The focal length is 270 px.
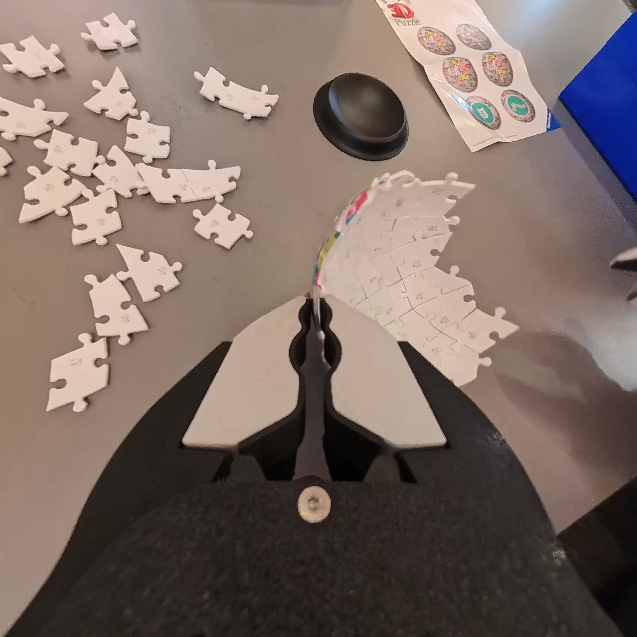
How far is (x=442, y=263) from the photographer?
0.735ft

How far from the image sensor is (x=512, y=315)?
0.227 metres

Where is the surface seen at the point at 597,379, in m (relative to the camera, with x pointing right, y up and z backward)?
(0.240, -0.052, -0.230)

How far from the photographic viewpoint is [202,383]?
7.9cm

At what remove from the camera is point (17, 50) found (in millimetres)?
186

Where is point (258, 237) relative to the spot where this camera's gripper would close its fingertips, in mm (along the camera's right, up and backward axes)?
(-42, 49, -51)

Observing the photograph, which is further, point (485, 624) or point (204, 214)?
point (204, 214)

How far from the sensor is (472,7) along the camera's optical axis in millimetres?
330

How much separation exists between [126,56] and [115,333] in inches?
8.58

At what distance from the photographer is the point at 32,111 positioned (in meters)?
0.176

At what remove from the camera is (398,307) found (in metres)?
0.184

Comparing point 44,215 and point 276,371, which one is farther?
point 44,215

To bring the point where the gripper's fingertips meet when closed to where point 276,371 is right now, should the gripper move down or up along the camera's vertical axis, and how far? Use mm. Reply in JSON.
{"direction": "down", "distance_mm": 26}

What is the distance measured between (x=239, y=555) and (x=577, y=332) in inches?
12.33

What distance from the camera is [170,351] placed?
16.2cm

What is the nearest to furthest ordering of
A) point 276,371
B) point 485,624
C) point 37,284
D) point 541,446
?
point 485,624
point 276,371
point 37,284
point 541,446

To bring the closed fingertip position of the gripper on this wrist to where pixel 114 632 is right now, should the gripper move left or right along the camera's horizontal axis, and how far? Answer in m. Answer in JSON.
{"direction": "left", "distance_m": 0.026}

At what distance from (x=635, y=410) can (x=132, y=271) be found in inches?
16.13

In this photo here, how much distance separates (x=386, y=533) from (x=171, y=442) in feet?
0.165

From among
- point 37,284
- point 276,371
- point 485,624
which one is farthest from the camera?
point 37,284

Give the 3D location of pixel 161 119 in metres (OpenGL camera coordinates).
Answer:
(-0.117, 0.148, -0.199)

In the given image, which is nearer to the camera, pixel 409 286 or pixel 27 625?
pixel 27 625

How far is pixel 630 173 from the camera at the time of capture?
11.74 inches

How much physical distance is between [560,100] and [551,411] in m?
0.372

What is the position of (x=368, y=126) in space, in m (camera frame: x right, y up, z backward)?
(0.042, 0.163, -0.227)

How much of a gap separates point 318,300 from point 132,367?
0.119 m

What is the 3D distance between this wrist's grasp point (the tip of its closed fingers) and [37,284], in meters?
0.162
